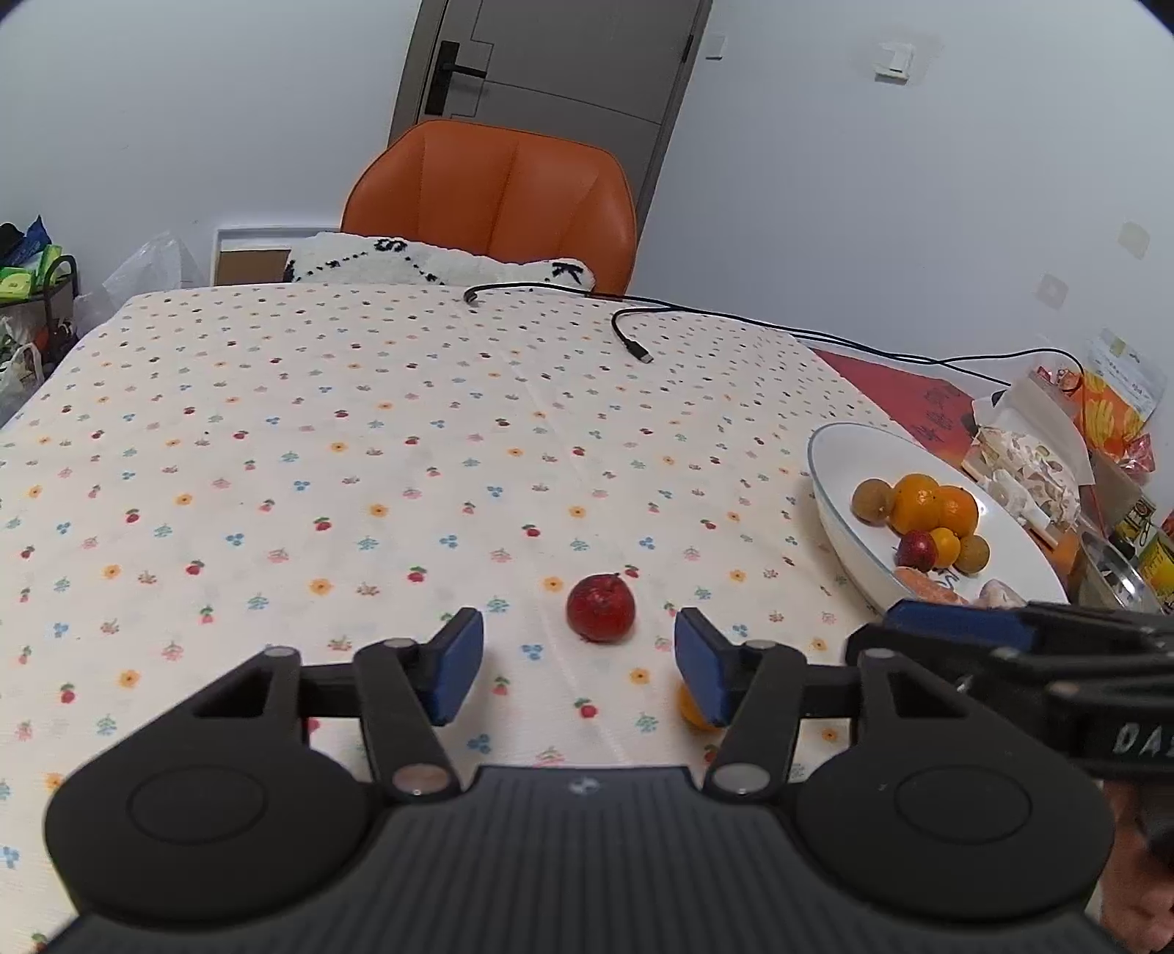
Would a depth camera at this viewpoint give the small orange seen at (x=960, y=511) a lesser depth reading than the red fruit seen at (x=601, y=607)?
no
If this shot were displayed unmirrored, unlike a selfie preview, is the small orange seen at (x=960, y=511) on the right or left of the red fruit seen at (x=601, y=607)?
right
From the camera's view, which side of the red fruit seen at (x=601, y=607) should I push, right or left, to slide it toward the small orange seen at (x=960, y=511)?
left
If a hook dragged the white plate seen at (x=845, y=455) horizontally until it reached the nearer side edge of the picture, would it move right or left?
right
If an ultrasonic sensor beside the lens pinged both, which echo would return last: the red fruit seen at (x=601, y=607) or the small orange seen at (x=960, y=511)?
the small orange
